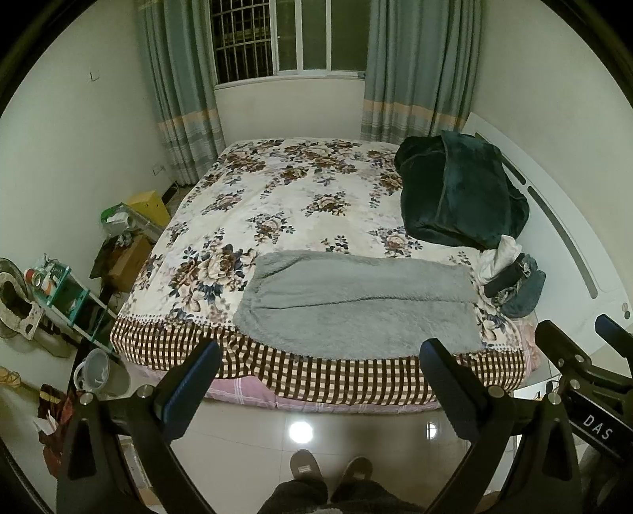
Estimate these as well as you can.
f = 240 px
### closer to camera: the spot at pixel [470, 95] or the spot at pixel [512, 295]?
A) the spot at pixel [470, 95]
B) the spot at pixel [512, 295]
B

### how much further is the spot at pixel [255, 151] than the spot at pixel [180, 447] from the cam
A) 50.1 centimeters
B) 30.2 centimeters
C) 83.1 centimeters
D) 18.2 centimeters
C

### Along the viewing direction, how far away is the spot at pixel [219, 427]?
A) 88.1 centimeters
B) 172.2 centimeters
A

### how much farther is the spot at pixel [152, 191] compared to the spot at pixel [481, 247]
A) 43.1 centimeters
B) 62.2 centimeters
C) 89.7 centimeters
B

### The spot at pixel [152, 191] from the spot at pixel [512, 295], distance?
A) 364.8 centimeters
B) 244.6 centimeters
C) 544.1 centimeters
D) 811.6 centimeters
B

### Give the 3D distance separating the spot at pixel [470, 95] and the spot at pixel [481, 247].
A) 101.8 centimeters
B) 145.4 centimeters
B

